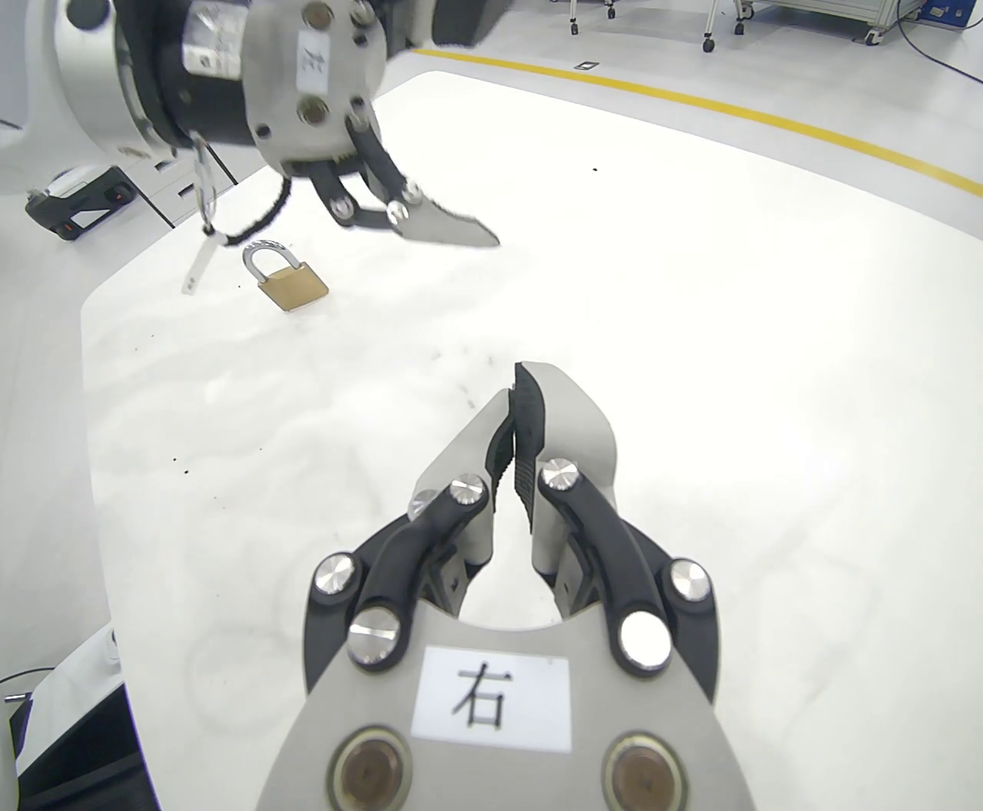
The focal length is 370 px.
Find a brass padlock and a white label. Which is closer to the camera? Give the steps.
Brass padlock: at (295, 286), depth ≈ 30.5 cm
White label: at (472, 696), depth ≈ 5.0 cm
Comparison: 5.0 < 30.5
Closer: white label
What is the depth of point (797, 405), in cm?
18.1
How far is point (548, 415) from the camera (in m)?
0.100
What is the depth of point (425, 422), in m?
0.228
